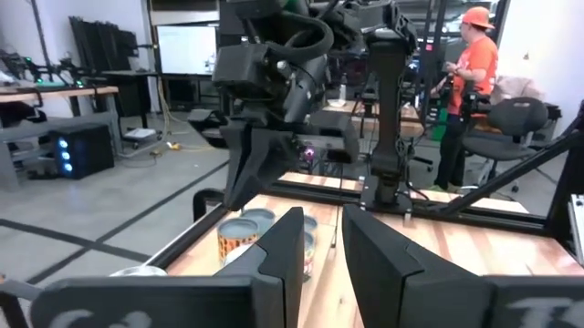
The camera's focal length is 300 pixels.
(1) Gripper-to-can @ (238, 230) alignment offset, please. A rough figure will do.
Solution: left: 97 millimeters, down: 190 millimeters
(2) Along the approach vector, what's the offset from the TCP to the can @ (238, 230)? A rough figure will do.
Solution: around 292 millimeters
